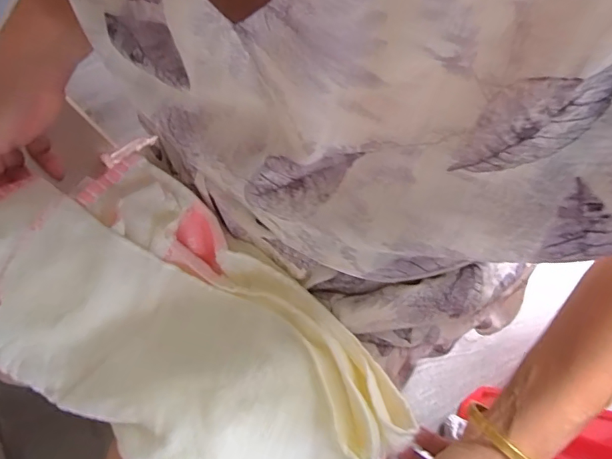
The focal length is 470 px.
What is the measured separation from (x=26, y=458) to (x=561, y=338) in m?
0.794

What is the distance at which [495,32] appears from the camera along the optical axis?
5.04 inches

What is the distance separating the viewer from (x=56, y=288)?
365mm

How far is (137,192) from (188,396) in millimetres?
163

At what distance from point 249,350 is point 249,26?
0.257m

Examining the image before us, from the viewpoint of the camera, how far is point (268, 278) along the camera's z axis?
0.379m

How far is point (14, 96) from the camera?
34.7cm

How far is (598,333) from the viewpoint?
0.291 meters

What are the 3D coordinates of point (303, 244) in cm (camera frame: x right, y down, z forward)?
(-0.1, 0.8, 23.8)

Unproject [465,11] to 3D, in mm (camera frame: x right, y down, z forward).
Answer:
(45, -61, 126)

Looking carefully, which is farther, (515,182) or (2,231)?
(2,231)

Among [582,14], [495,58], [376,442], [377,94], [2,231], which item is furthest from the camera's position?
[2,231]

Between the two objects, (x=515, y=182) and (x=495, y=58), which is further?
(x=515, y=182)

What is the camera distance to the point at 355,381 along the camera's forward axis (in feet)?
1.118

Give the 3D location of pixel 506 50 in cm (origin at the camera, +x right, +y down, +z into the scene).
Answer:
(5.8, -5.2, 13.0)

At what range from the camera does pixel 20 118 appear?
1.170ft

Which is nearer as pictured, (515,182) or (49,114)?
(515,182)

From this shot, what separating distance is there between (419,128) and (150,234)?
27.2 cm

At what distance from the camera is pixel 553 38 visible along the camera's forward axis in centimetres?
12.1

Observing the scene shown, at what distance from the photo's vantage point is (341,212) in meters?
0.198

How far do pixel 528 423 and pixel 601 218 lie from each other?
0.174 meters

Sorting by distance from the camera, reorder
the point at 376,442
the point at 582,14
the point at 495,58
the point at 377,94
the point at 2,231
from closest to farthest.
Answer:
the point at 582,14
the point at 495,58
the point at 377,94
the point at 376,442
the point at 2,231

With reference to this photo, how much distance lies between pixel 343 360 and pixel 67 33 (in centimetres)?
32.1
